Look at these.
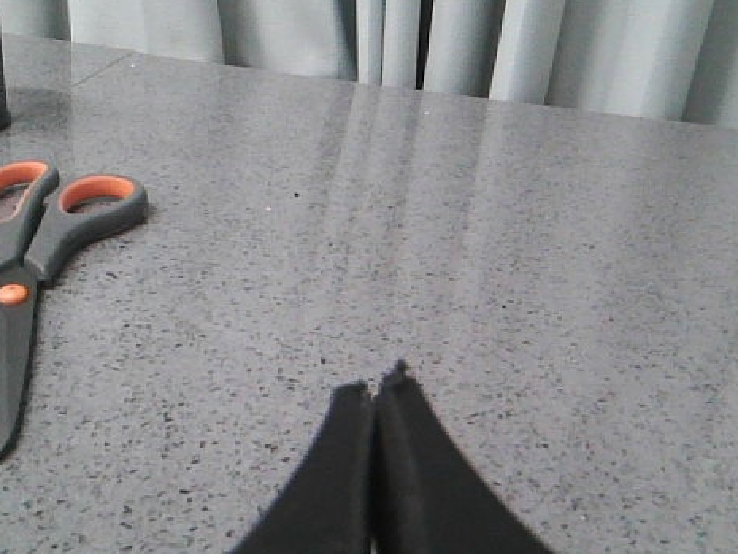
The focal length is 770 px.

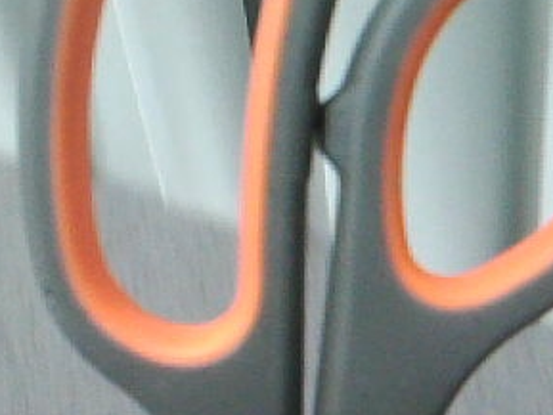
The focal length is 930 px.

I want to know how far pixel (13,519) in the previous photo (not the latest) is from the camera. Roughly 8.1 in.
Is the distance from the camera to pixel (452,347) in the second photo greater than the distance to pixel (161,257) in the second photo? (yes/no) no
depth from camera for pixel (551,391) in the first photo Its depth is about 11.0 in.
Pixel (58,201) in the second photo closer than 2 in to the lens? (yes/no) no
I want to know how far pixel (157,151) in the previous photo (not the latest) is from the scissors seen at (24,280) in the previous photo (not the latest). Estimated: 6.7 in.
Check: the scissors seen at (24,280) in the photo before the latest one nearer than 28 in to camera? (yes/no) yes
